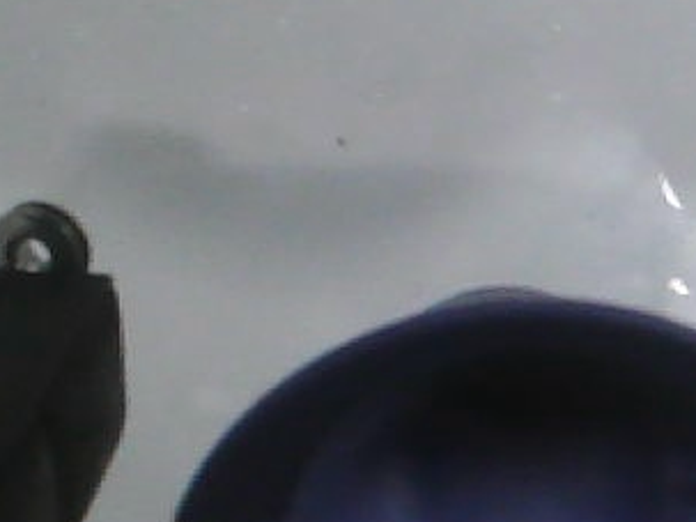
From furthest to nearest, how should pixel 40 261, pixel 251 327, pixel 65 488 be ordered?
pixel 251 327 > pixel 40 261 > pixel 65 488

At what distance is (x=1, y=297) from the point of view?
10.2 cm

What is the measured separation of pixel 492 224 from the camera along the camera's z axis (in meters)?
0.147

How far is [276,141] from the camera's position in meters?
0.143

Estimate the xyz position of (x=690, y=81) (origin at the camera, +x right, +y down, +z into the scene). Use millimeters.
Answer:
(43, -22, 136)

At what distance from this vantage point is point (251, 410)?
0.092 m

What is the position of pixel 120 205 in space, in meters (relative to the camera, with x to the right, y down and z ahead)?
(-0.029, -0.007, 0.148)

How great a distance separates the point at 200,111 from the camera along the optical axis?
141 millimetres

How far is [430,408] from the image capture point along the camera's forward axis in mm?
101

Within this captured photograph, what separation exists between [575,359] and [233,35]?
63mm

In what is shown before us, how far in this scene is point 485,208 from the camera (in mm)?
146

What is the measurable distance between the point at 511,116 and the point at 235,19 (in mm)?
36

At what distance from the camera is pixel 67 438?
3.70 inches

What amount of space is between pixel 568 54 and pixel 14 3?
0.066 meters

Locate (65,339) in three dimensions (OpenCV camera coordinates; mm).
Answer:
(-23, 6, 97)

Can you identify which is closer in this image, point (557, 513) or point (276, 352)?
point (557, 513)

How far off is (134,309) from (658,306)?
70 mm

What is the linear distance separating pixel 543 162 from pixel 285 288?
0.038 m

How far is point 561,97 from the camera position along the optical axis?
0.452 ft

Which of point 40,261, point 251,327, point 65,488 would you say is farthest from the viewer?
point 251,327

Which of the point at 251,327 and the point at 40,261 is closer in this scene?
the point at 40,261

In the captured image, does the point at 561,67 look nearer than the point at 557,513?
No
